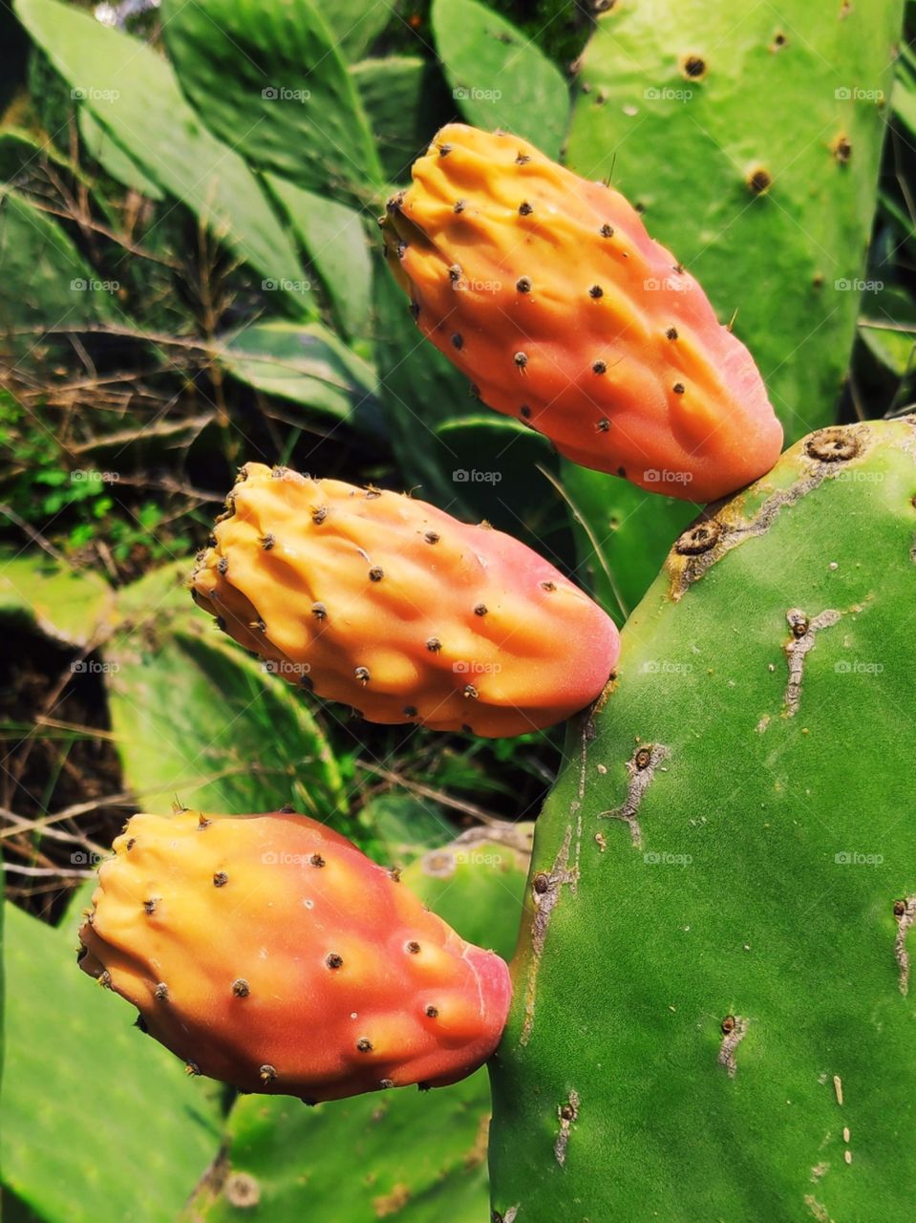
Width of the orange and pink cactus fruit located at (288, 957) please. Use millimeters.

About 47 mm across.

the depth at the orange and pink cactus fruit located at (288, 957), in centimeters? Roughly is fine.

It's roughly 29 cm from the lens.

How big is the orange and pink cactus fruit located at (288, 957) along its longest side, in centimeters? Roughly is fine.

It comes to about 8 cm.

